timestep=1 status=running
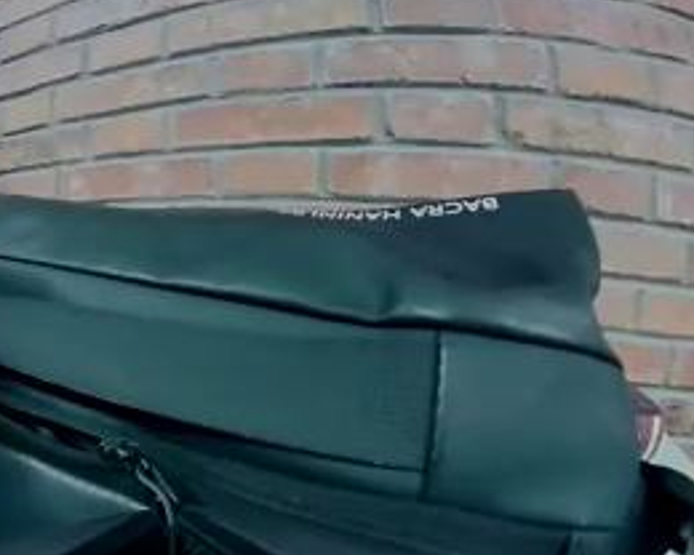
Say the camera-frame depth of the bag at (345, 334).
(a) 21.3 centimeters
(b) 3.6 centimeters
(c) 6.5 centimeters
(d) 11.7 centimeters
d
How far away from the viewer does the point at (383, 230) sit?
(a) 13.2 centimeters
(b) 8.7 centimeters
a
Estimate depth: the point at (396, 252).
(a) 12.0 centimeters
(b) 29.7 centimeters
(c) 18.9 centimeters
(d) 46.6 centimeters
a
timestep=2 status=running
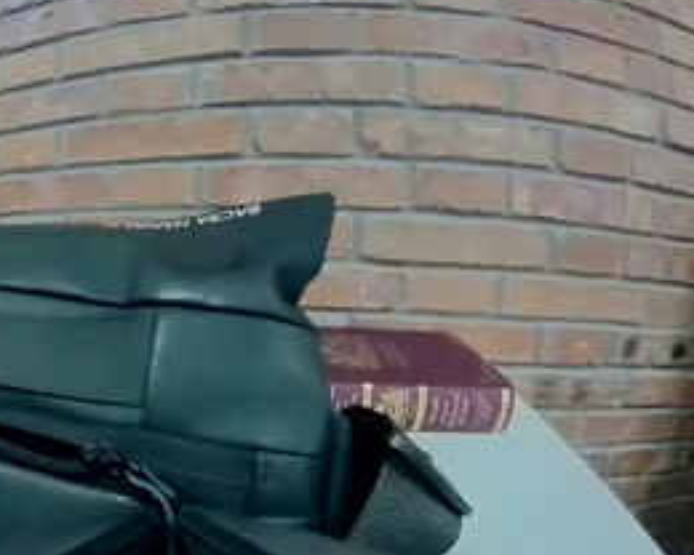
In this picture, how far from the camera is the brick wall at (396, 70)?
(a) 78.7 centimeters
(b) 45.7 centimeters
b
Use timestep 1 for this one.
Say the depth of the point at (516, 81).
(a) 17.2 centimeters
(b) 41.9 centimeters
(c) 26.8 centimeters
b
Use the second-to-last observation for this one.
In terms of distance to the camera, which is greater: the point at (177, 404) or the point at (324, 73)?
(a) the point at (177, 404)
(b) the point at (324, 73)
b
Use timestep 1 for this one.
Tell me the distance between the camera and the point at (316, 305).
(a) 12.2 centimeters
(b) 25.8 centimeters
a
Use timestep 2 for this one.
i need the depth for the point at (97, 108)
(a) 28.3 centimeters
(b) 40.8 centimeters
b
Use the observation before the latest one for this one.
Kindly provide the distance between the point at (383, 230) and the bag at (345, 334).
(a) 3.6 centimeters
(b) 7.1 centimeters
a
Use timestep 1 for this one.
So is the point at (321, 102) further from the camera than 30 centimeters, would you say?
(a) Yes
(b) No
a
